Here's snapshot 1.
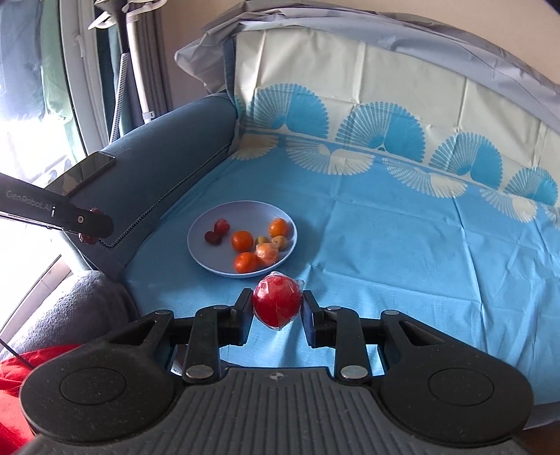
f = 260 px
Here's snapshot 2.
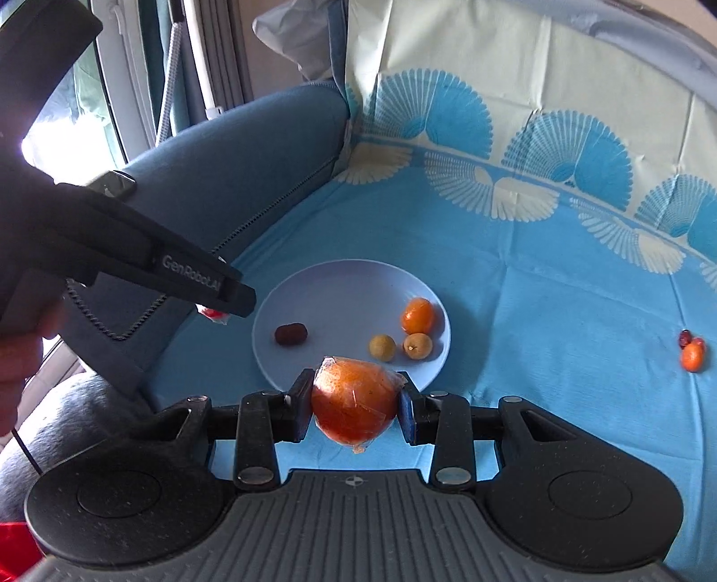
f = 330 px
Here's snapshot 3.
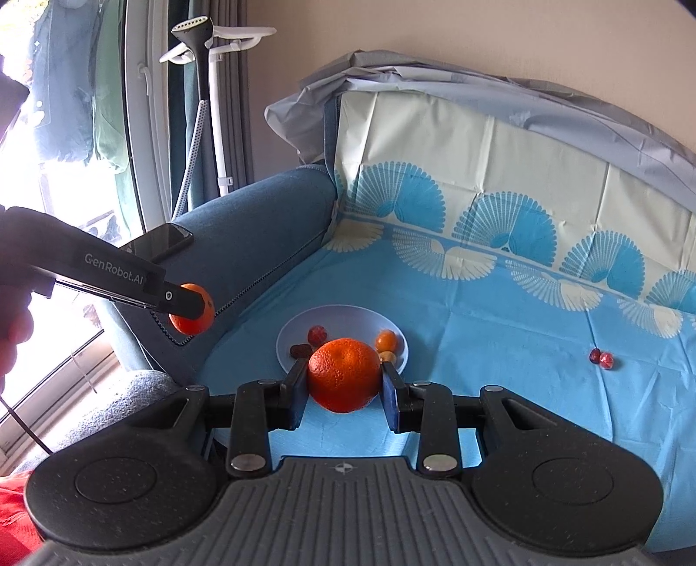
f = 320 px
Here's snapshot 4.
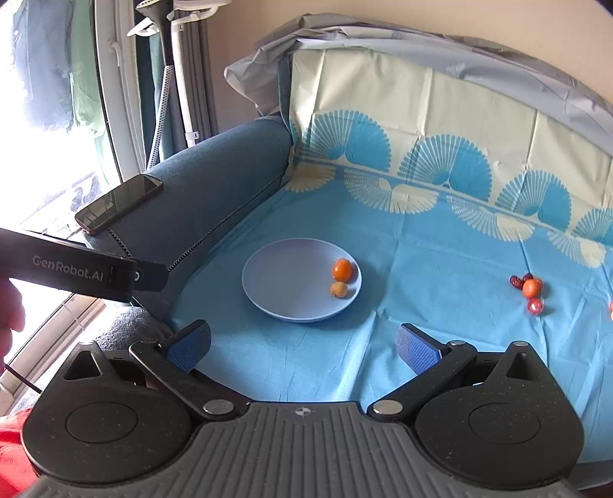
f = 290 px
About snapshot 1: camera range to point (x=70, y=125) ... 104.7 cm
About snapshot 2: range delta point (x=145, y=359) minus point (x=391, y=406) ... 17.4 cm
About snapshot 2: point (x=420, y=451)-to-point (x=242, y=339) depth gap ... 8.2 cm
